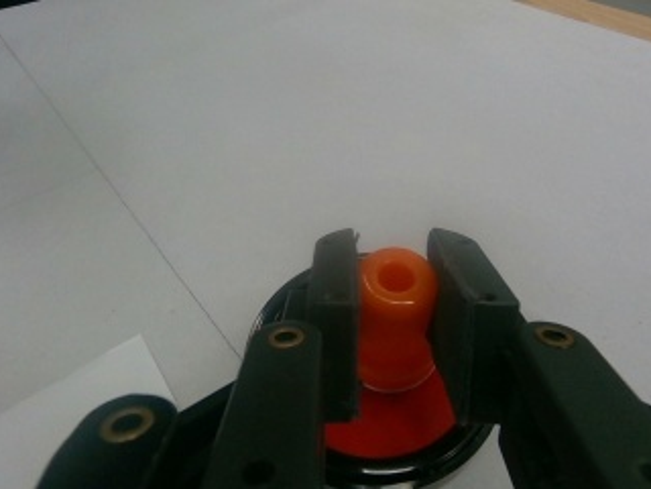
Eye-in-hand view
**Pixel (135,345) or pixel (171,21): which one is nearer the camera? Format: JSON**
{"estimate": "pixel (135,345)"}

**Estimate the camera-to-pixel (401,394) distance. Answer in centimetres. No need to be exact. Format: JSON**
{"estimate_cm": 9}

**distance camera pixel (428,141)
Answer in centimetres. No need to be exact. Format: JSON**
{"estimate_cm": 20}

